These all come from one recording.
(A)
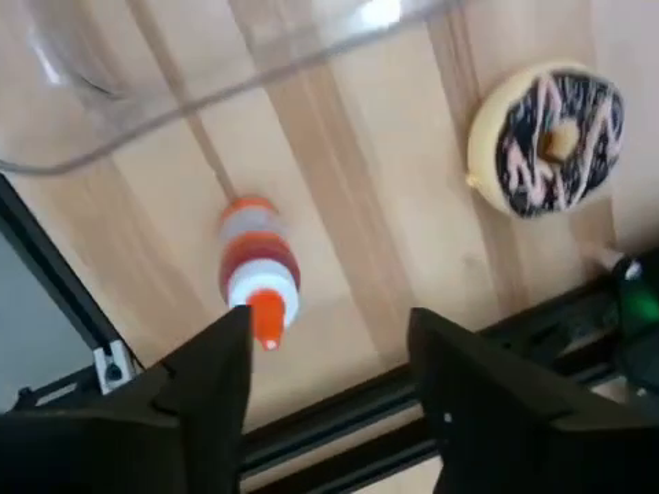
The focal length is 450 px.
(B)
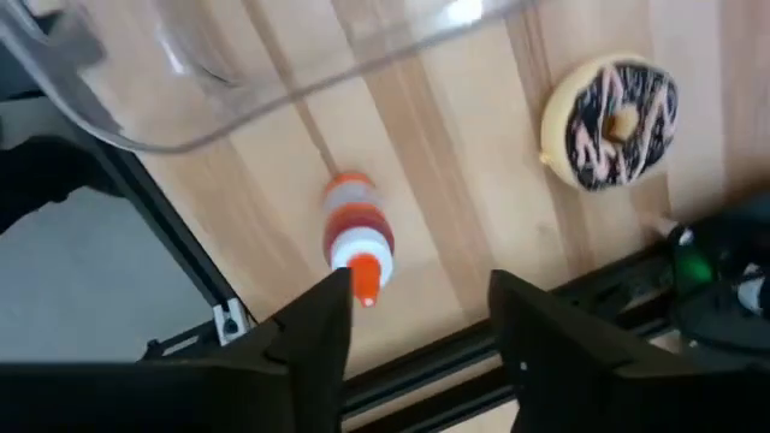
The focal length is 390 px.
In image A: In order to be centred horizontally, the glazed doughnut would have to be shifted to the left.
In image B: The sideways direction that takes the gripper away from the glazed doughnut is left.
